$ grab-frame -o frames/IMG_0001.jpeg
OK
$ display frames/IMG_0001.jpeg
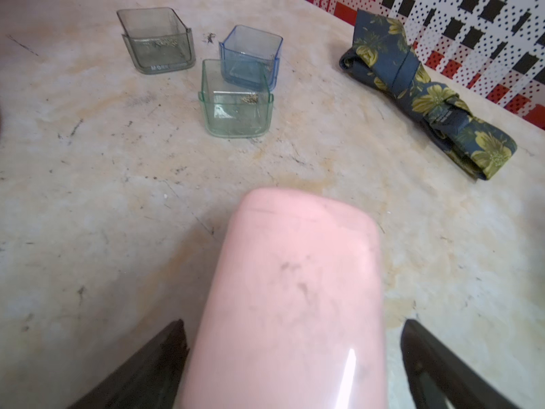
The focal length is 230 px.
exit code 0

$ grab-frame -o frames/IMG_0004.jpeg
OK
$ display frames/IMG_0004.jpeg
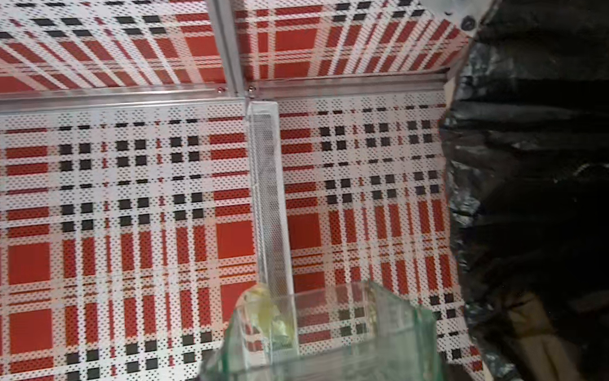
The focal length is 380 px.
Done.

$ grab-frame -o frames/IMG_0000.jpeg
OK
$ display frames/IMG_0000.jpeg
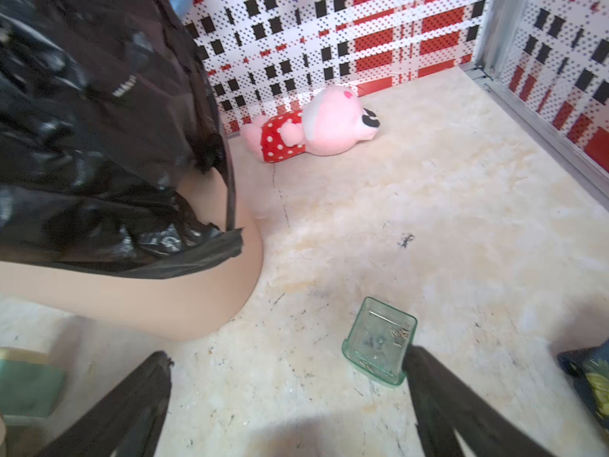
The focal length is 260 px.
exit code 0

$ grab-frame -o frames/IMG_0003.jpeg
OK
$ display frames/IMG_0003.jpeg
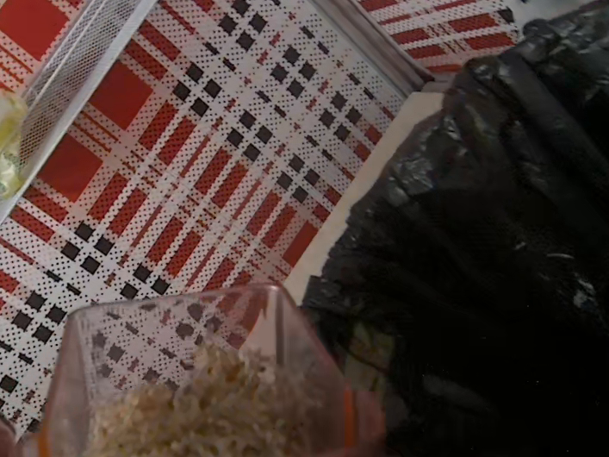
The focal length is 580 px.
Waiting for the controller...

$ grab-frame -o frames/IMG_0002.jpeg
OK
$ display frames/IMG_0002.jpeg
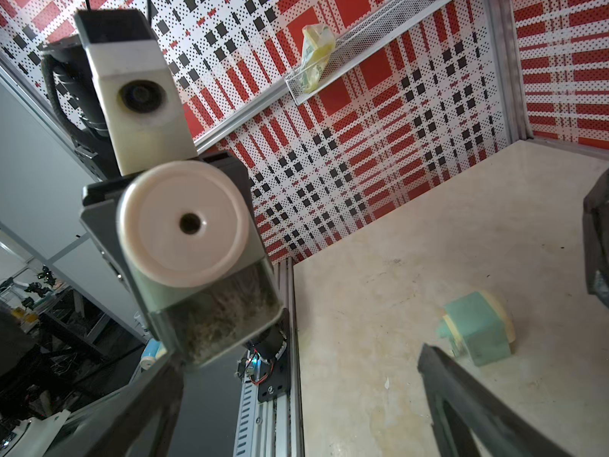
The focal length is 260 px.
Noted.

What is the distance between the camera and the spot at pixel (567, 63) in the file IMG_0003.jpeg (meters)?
Around 0.250 meters.
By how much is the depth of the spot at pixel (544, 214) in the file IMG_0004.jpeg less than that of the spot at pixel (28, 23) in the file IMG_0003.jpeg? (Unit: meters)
0.444 meters.
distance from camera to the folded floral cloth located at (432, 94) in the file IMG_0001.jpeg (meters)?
Around 0.215 meters.
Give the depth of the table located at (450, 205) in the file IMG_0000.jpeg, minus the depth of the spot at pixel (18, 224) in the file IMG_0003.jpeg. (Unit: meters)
-0.383 meters.
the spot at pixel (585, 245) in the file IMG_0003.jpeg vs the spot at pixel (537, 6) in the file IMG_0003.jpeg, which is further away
The spot at pixel (537, 6) in the file IMG_0003.jpeg.
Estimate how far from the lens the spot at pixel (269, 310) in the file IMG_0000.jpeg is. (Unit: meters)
Around 0.314 meters.
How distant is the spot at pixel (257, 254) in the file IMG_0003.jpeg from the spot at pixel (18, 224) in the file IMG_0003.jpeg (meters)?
Around 0.353 meters.
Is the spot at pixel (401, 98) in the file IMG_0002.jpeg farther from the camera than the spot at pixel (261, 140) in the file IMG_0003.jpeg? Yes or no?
No.
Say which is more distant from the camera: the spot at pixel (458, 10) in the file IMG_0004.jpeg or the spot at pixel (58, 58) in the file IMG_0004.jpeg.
The spot at pixel (58, 58) in the file IMG_0004.jpeg.
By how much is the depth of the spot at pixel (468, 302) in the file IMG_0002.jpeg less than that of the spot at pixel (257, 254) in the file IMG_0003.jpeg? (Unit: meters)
0.531 meters.
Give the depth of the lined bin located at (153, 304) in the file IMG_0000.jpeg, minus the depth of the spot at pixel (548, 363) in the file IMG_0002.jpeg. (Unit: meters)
-0.111 meters.
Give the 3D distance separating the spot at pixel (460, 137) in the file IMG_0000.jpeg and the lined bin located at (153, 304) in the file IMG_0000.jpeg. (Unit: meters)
Around 0.456 meters.
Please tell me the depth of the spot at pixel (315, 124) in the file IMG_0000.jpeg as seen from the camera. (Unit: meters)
Around 0.367 meters.
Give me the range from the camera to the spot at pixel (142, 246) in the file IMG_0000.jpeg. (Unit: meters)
Around 0.158 meters.
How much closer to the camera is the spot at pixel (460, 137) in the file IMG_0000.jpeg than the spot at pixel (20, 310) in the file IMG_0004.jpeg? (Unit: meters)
0.341 meters.
